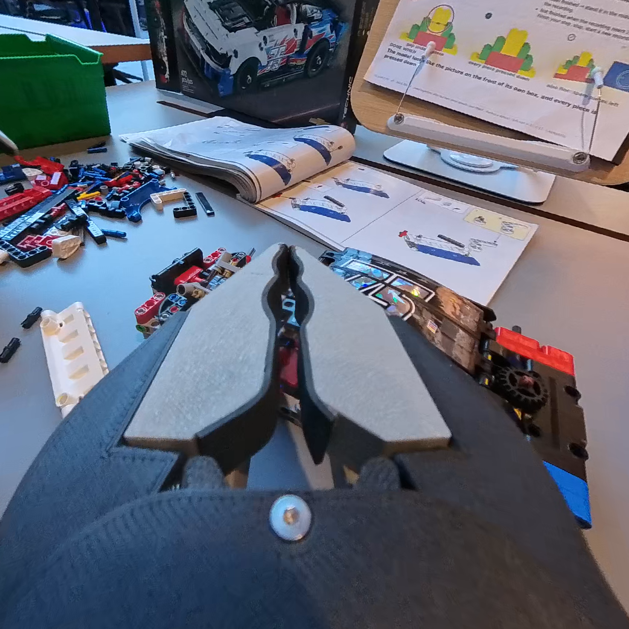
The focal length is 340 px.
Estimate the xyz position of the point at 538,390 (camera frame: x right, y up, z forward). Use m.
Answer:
(0.100, -0.033, 0.167)

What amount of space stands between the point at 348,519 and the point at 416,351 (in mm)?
45

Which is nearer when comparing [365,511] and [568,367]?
[365,511]

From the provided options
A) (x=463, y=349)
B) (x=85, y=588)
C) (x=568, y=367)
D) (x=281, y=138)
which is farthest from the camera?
(x=281, y=138)

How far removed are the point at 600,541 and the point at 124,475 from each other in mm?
218

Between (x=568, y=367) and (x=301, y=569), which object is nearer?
(x=301, y=569)

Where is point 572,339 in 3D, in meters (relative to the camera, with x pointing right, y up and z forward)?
(0.191, -0.017, 0.276)

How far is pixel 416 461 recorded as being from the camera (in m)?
0.066

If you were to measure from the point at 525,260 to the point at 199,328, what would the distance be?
1.162 feet

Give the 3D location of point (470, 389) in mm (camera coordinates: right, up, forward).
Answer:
(33, -16, 79)

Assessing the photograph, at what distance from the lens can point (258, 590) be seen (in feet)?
0.151

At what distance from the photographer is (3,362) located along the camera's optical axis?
0.196 meters

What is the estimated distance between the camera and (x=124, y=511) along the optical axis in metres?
0.051

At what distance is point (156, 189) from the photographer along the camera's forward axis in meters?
0.354

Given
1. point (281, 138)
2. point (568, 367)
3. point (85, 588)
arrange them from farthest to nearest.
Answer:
point (281, 138) → point (568, 367) → point (85, 588)

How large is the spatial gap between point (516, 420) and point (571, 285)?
9.09 inches

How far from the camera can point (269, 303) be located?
100 millimetres

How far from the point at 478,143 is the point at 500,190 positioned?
0.097 meters

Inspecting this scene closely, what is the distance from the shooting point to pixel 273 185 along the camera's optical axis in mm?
363

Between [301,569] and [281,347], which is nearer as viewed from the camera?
[301,569]

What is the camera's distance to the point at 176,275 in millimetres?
228

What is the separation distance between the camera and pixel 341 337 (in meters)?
0.090

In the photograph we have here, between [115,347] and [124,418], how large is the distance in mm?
175
